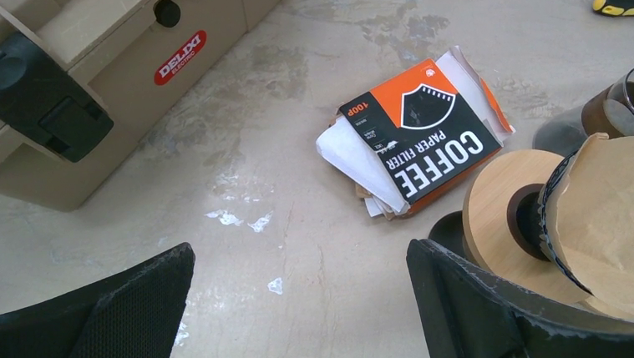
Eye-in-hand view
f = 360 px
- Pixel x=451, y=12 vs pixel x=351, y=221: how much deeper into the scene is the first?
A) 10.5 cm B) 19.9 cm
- A)
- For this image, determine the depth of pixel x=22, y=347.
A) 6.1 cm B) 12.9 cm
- A)
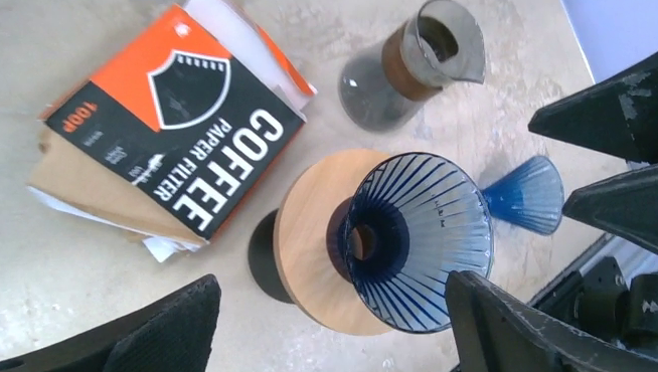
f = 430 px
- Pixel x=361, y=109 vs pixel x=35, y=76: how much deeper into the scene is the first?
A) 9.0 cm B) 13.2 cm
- A)
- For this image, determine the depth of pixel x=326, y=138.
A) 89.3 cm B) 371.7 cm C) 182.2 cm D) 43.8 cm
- D)
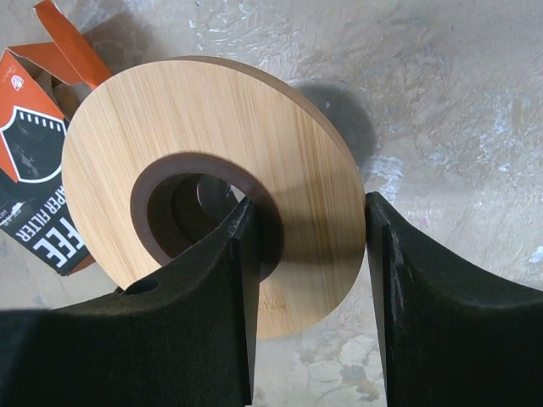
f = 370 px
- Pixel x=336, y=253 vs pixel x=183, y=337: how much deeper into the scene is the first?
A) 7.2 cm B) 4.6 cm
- A)
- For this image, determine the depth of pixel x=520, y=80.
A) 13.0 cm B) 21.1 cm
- B)
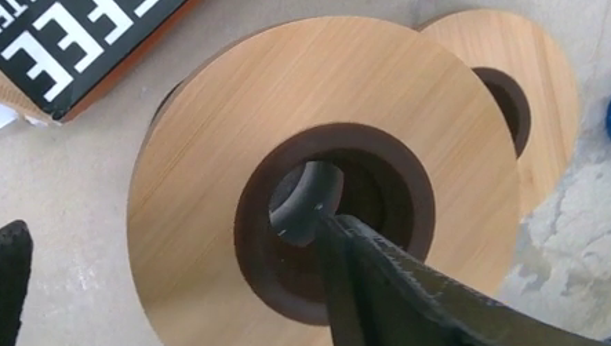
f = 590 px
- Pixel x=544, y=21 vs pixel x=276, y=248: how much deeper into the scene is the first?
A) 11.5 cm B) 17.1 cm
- B)
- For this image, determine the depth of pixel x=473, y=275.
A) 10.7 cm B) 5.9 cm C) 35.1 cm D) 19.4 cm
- D)
